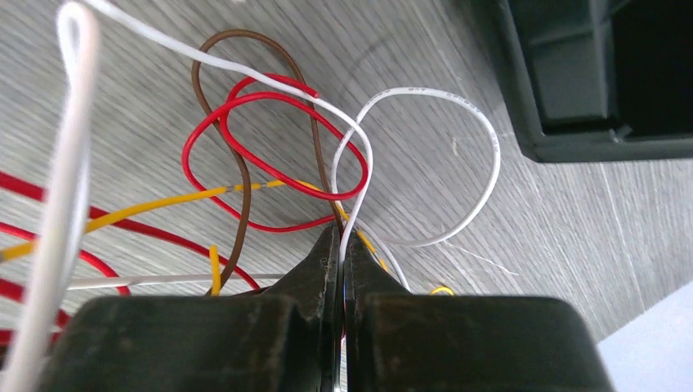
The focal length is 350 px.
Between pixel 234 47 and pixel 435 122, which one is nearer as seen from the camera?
pixel 234 47

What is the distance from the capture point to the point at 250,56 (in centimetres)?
10.7

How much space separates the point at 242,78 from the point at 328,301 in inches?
2.90

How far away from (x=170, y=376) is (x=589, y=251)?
0.257m

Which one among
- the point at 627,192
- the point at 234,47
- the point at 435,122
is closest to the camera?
the point at 234,47

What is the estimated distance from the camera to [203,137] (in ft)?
0.378

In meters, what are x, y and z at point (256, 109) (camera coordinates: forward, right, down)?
(0.115, -0.030, -0.029)

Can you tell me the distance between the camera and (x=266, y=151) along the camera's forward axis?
12.4 centimetres

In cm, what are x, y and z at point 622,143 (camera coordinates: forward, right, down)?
(10.2, 8.0, -1.6)

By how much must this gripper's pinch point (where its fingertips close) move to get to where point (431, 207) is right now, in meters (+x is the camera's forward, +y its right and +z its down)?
(0.013, 0.041, -0.012)

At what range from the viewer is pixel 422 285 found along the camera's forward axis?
0.626ft

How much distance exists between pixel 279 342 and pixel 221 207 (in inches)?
4.11

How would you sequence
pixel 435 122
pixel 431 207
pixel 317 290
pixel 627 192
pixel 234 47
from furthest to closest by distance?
pixel 627 192, pixel 431 207, pixel 435 122, pixel 234 47, pixel 317 290

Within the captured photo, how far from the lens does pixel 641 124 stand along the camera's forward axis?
0.101 meters

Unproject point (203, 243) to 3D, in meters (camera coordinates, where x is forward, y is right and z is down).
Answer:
(0.136, -0.056, 0.018)

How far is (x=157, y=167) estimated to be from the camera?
0.379 feet

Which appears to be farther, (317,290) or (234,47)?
(234,47)

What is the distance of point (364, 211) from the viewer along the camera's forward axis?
0.151 m

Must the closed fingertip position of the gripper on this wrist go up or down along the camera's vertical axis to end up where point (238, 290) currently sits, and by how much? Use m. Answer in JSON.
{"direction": "down", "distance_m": 0.023}

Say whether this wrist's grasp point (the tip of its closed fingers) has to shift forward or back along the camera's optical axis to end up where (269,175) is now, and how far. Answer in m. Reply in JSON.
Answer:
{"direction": "back", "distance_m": 0.021}

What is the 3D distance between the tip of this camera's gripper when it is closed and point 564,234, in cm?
14.1

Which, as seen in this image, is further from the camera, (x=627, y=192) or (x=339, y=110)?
(x=627, y=192)

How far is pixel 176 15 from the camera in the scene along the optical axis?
96mm

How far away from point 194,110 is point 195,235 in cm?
4.9

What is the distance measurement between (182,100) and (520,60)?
3.89 inches

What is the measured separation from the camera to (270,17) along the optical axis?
4.04 inches

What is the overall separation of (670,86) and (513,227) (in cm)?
9.8
